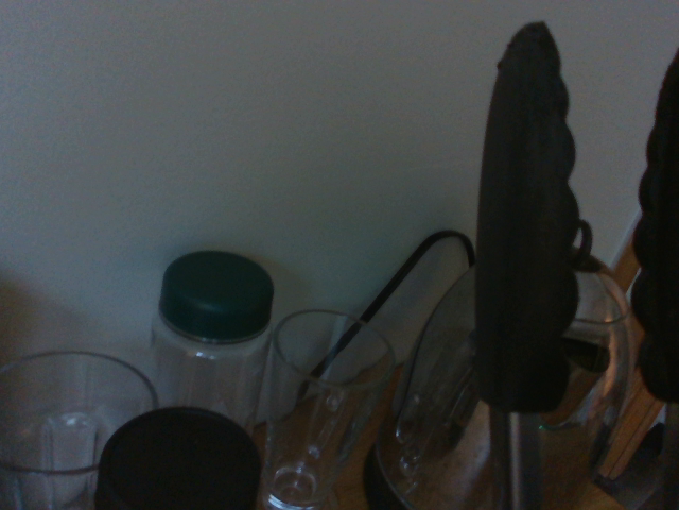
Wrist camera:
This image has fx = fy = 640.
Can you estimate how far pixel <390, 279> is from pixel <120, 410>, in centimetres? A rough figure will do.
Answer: Straight line: 23 centimetres.
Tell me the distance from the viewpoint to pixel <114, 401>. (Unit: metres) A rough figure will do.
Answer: It's roughly 0.38 metres from the lens.
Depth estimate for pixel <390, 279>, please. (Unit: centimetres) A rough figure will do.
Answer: 52 centimetres from the camera.
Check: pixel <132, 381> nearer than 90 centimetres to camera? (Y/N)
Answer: Y.
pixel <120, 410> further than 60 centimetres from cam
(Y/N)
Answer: N.
